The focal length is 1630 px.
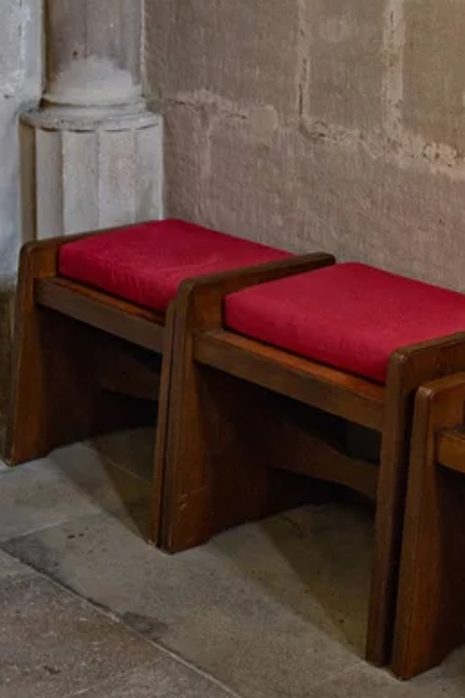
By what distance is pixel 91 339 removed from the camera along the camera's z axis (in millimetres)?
3981

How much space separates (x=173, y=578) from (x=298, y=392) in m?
0.51

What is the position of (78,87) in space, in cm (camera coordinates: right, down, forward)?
(-39, -65, 408)

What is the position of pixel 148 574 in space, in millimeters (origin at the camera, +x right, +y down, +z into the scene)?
(-172, 463, 3367)

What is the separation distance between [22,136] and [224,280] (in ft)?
3.28

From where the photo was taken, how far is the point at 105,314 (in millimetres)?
3625

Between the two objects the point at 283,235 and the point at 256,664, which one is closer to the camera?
the point at 256,664

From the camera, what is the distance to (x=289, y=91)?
3.77 meters

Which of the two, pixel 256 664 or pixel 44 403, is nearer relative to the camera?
pixel 256 664

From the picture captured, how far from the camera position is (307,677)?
2.95 meters

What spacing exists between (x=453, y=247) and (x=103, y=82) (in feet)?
3.61

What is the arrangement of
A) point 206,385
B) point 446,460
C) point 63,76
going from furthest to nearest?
point 63,76
point 206,385
point 446,460

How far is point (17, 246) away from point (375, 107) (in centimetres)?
113

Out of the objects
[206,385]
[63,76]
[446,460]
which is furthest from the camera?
[63,76]

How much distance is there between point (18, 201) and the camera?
166 inches

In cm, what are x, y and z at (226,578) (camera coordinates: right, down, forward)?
(-1, 47, 335)

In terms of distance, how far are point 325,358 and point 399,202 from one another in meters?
0.59

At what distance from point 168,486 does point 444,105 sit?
3.26 feet

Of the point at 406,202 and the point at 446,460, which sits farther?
the point at 406,202

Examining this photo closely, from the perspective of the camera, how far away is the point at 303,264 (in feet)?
11.7

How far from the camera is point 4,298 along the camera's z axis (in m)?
4.24

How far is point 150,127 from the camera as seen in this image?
4.12 metres

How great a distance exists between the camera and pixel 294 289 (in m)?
3.35
